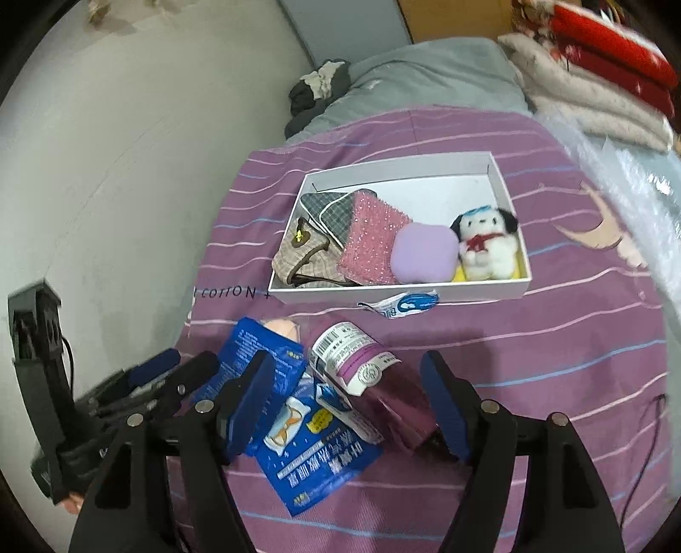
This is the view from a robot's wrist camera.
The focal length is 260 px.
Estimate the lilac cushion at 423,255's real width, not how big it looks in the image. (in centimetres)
6 centimetres.
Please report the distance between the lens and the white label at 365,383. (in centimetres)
18 centimetres.
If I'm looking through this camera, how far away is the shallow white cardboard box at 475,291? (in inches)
8 inches.
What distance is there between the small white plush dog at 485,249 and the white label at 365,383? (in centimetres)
15 centimetres.
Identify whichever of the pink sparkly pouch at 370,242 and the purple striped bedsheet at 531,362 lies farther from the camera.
The pink sparkly pouch.
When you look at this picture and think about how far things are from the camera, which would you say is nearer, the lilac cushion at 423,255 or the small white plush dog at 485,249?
The small white plush dog.
